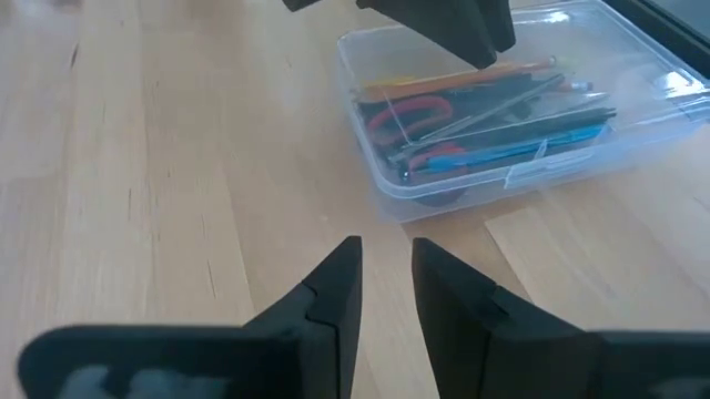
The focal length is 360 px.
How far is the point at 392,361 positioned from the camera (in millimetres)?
178

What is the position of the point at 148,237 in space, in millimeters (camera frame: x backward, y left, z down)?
(-210, 122, 22)

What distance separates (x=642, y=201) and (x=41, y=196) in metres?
0.391

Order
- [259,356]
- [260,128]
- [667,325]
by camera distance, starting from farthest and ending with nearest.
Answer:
[260,128], [667,325], [259,356]

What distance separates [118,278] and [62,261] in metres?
0.035

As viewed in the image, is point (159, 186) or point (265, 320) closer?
point (265, 320)

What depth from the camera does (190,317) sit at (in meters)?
0.186

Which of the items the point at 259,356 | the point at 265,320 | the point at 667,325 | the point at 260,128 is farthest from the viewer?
the point at 260,128

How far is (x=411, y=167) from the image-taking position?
22.4cm

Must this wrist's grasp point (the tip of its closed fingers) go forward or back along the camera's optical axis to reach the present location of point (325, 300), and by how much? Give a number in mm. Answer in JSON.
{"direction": "back", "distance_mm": 42}

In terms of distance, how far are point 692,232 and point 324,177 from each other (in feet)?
0.790

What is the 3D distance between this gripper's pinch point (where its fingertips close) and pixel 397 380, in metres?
0.095

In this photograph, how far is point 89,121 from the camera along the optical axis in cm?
25.9

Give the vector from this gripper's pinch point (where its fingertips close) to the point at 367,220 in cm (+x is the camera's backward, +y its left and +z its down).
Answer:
(-11.5, 0.3, -0.7)

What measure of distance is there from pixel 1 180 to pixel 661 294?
408mm

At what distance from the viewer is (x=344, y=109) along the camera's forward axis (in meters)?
0.279

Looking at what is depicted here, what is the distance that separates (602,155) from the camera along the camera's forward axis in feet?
0.778

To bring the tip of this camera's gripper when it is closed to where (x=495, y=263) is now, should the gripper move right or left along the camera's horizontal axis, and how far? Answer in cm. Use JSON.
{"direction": "right", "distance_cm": 7.2}

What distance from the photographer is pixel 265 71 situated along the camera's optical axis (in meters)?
0.300

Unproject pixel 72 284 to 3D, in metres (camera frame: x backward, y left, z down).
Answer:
(-0.192, 0.153, 0.045)

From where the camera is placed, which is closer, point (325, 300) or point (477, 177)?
point (325, 300)

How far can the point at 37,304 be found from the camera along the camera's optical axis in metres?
0.186

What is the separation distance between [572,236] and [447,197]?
0.269 feet

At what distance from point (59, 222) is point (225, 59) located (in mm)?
176

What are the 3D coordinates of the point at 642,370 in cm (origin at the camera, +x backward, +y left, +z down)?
(-3.6, -2.9, 1.7)

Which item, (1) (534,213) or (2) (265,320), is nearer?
(2) (265,320)

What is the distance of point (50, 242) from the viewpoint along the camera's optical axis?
0.205 meters
